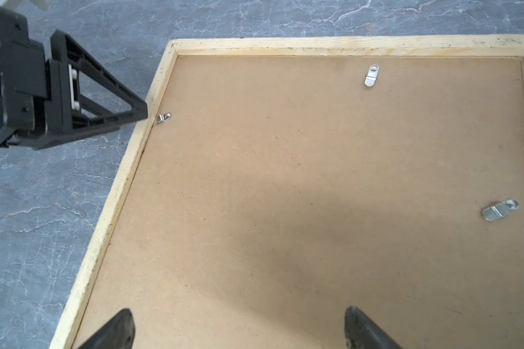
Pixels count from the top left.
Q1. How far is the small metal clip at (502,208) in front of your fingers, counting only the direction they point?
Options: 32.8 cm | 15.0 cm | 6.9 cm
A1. 6.9 cm

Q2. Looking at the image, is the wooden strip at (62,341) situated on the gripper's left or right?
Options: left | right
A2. left

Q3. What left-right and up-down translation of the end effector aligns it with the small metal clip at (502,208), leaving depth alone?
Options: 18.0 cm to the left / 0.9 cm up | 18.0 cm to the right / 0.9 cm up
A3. 18.0 cm to the right / 0.9 cm up

